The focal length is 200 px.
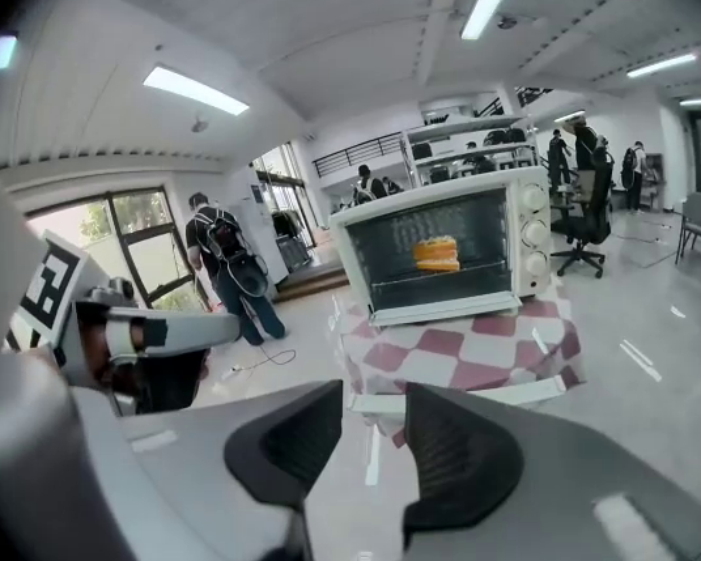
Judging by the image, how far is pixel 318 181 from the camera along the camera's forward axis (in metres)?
5.25

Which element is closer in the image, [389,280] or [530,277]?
[530,277]

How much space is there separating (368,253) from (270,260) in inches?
142.42

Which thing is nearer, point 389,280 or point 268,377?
point 389,280

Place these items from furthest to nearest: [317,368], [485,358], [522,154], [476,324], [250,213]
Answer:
[250,213] > [522,154] > [317,368] > [476,324] > [485,358]

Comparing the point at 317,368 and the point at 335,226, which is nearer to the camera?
the point at 335,226

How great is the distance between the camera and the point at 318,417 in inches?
3.14

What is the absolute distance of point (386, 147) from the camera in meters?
4.49

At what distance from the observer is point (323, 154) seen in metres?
4.89

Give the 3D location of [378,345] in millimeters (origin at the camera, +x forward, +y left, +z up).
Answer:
(400, -58, -139)

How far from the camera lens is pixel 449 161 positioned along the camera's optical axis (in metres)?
2.29

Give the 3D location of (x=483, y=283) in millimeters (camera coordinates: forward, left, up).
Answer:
(356, -277, -6)

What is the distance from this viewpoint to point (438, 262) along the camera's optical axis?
0.40 metres

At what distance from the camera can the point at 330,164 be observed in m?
5.01

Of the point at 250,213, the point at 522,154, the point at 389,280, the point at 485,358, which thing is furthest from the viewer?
the point at 250,213

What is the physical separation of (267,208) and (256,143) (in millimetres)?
1497

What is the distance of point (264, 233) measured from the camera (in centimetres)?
380.0

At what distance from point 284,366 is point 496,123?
4.17 m

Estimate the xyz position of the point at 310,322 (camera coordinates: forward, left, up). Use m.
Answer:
(2.360, 0.489, -0.506)

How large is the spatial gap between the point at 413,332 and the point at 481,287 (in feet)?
0.58

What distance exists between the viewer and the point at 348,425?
2.957 feet

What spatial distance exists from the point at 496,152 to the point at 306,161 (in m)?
4.65

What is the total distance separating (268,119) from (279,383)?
334.7 cm
